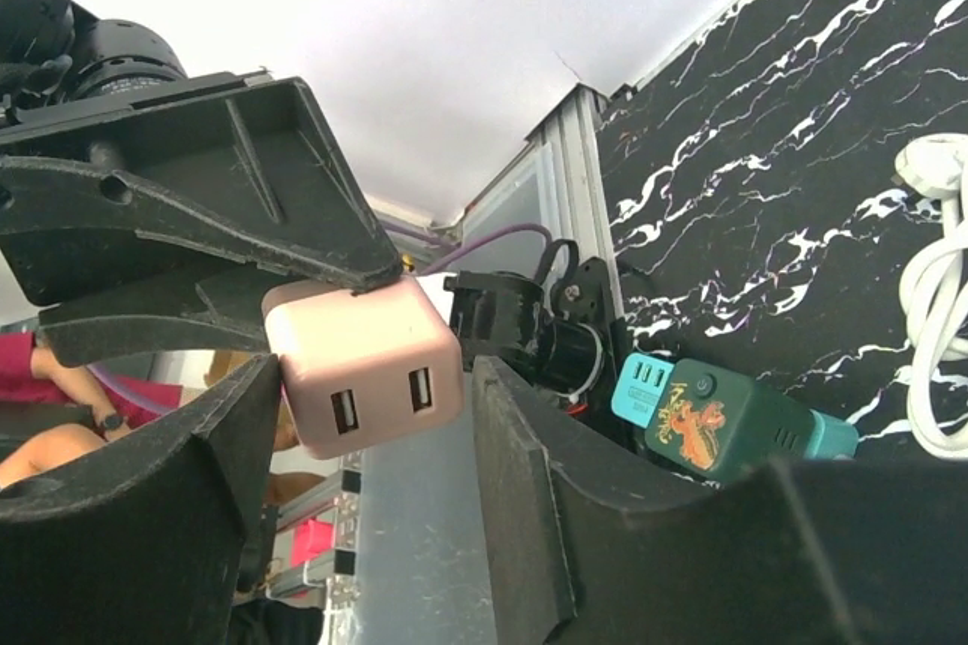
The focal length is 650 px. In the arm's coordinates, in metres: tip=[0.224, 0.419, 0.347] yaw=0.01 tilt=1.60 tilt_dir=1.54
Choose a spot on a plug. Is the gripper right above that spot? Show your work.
Plug: at (364, 348)
Going straight down, the gripper lands at: (435, 389)
Offset right in the picture ≈ 0.003 m
Offset up in the picture ≈ 0.002 m
Picture right, in the arm's axes = (cos(yaw), sin(yaw)) = (cos(0.01), sin(0.01)) = (1.000, 0.010)
Picture up, in the arm's axes = (-sin(yaw), cos(yaw)) = (-0.010, 1.000)
Move = offset right * picture right + offset up * picture up = 0.003 * (1.000, 0.010) + 0.002 * (-0.010, 1.000) = (0.003, 0.002) m
Goal = tip + move = (0.224, 0.419) + (0.003, 0.002) = (0.227, 0.421) m
Length of the move = sqrt(0.003^2 + 0.002^2) = 0.004 m
Lined up (within 0.02 m)? 0.004 < 0.02, so yes
